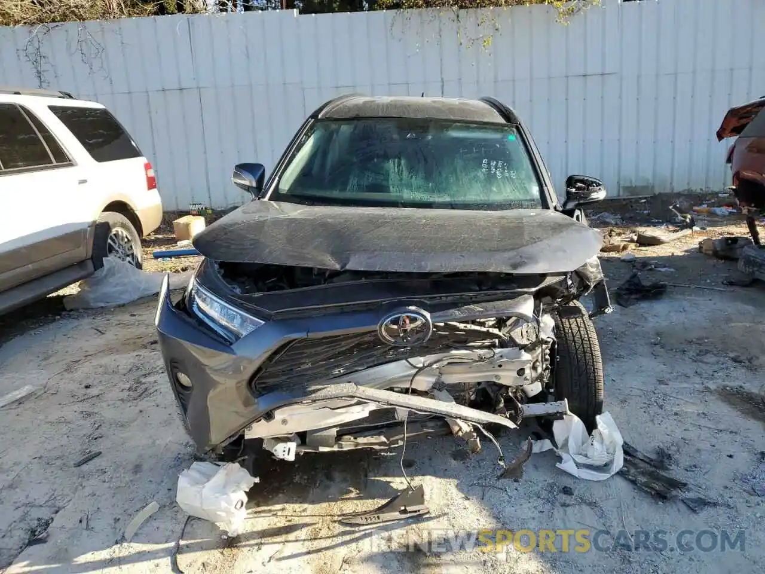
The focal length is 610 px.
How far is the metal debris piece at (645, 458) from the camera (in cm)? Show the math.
Opposite edges: (622, 444), (668, 462)
True span ~ 25.4 cm
Span in pixels = sqrt((668 - 622)**2 + (462 - 444)**2) = 49 px
Depth = focal length * true span / span in pixels = 610 * 25.4 / 49 = 316.2 cm
